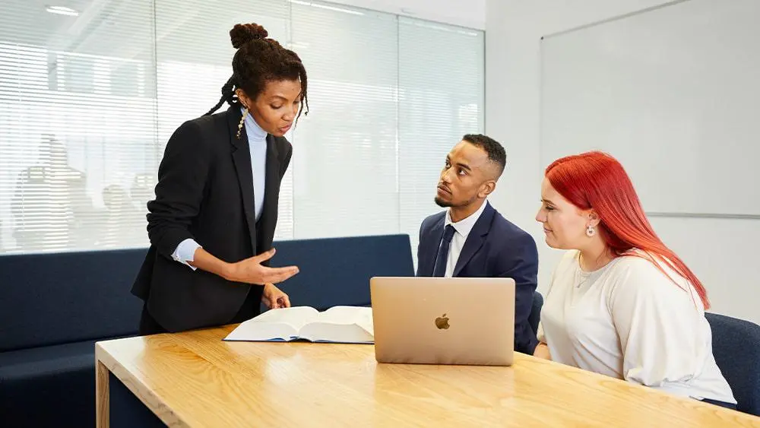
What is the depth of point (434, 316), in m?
1.591
